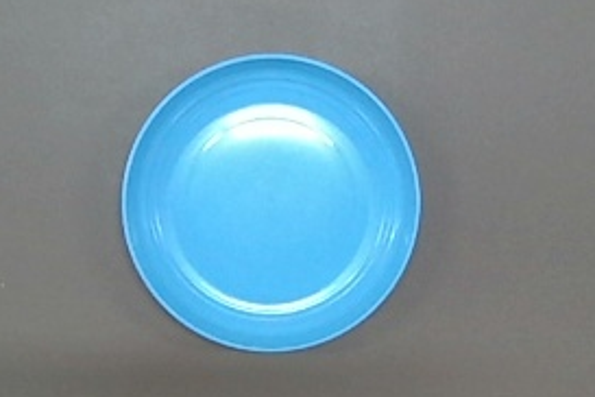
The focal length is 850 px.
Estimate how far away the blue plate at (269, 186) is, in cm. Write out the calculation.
True size ≈ 19.7 cm
Edges: (123, 202), (419, 202)
Apparent size = 419 - 123 = 296 px
Depth = focal length · true size / apparent size = 850 · 19.7 / 296 = 56.6 cm
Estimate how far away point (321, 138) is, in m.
0.574
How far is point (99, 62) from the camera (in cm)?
56.9
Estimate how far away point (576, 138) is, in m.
0.595
